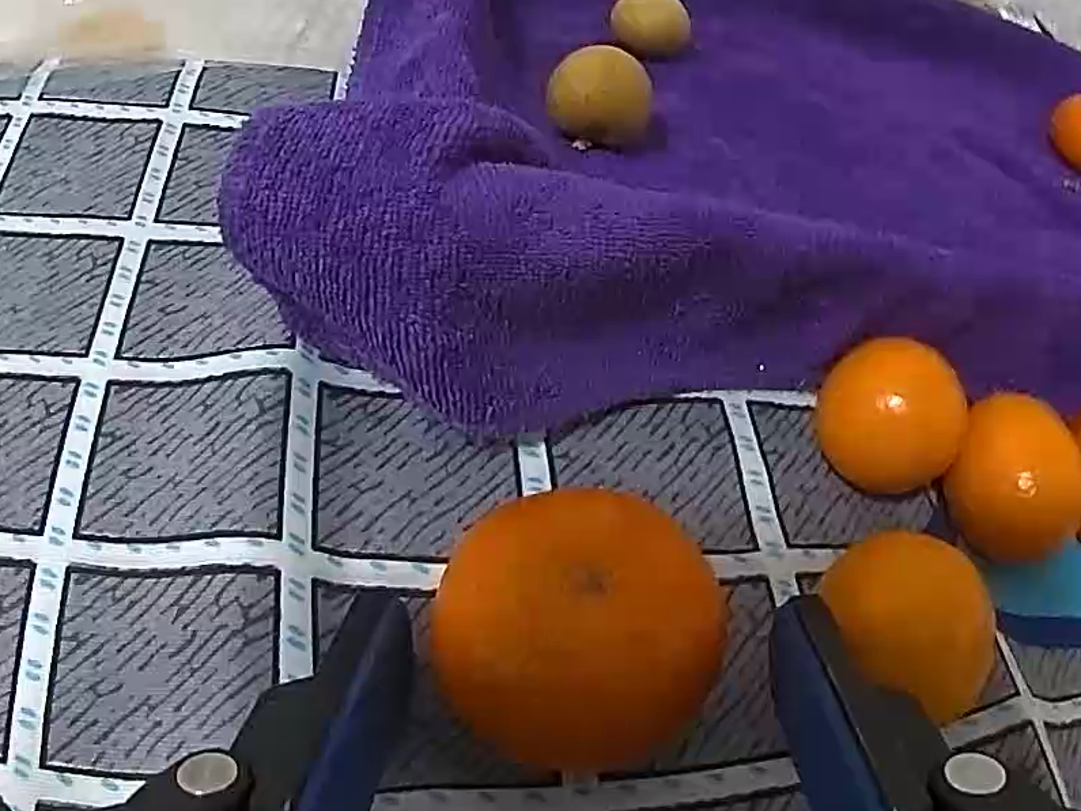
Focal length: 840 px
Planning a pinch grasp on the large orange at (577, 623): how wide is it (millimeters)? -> I'd estimate 38 mm.
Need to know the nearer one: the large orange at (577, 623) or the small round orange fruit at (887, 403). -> The large orange is in front.
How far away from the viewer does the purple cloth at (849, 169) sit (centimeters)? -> About 23.7 cm from the camera.
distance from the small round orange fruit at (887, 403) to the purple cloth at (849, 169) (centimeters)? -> Roughly 11.8 cm.
